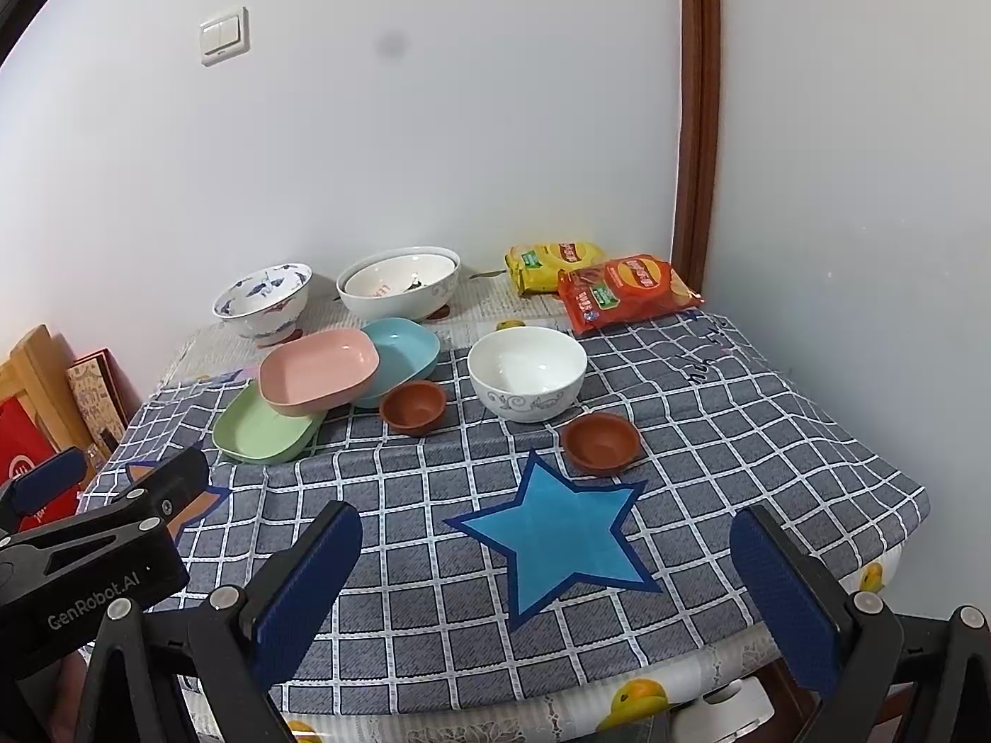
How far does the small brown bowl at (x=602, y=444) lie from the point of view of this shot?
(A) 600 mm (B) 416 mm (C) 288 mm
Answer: (B)
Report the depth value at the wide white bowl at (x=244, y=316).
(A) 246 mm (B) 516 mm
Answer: (B)
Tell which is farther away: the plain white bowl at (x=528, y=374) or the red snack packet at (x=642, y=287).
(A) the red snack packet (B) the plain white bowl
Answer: (A)
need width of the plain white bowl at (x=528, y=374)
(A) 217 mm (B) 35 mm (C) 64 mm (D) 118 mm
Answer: (D)
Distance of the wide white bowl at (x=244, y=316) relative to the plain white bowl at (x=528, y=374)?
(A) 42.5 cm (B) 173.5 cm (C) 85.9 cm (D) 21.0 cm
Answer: (A)
